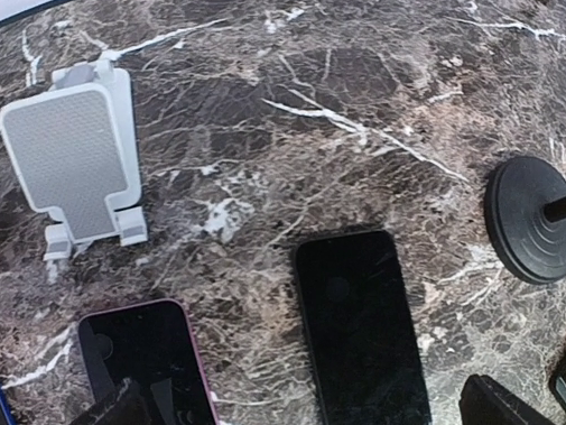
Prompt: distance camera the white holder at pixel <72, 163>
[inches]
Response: 7.4 in

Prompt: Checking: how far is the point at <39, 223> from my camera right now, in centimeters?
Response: 22.4 cm

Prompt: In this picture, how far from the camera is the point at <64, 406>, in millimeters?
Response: 194 mm

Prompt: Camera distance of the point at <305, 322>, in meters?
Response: 0.227 m

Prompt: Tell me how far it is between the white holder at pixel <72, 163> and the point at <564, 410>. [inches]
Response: 16.1 in

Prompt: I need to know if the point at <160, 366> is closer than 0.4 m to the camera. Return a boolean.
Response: true

